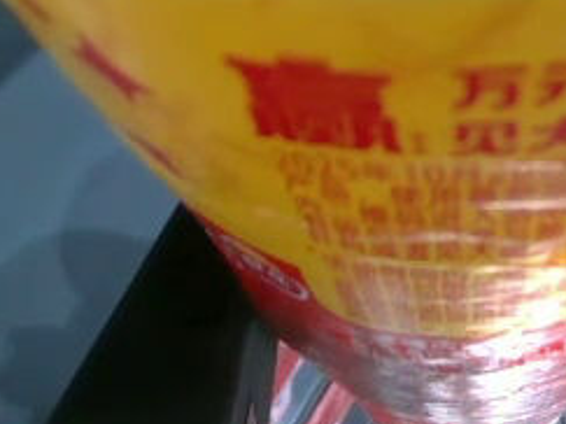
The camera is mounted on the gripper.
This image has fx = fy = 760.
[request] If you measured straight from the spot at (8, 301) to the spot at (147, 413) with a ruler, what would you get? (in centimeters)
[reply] Looks like 21.4 centimeters.
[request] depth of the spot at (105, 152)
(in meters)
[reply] The depth is 0.308 meters.
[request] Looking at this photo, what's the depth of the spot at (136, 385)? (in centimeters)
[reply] I'd say 8.0 centimeters.
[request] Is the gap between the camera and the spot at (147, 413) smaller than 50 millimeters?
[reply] No
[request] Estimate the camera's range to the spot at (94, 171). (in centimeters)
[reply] That's 30.4 centimeters.
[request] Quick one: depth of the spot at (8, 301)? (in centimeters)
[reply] Around 27.6 centimeters.
